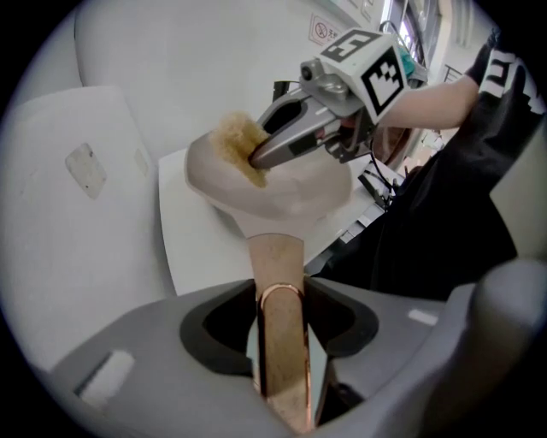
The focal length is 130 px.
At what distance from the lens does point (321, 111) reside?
10.1 centimetres

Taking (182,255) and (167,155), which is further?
(167,155)

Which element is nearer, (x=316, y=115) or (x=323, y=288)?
(x=323, y=288)

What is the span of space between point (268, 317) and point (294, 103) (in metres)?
0.215

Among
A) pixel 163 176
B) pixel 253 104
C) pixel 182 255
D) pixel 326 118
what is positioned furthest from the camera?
pixel 253 104

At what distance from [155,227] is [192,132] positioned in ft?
0.968

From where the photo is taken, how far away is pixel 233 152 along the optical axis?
0.111 m

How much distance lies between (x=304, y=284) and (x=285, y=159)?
126 mm

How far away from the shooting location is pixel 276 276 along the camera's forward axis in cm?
8.9

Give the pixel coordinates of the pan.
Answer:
(282,189)

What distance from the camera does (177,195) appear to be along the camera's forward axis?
209 mm

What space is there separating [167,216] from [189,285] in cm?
12.4

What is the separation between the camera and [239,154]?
119mm

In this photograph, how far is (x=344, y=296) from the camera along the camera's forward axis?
0.057 meters

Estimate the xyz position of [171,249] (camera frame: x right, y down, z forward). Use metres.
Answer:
(-0.149, 0.045, 0.153)

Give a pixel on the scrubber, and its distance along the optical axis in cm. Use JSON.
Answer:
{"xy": [232, 145], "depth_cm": 10.9}

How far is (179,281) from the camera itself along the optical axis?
133 millimetres

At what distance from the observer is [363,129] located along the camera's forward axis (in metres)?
0.101

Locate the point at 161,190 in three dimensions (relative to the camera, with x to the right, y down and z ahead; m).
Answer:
(-0.234, -0.057, 0.211)
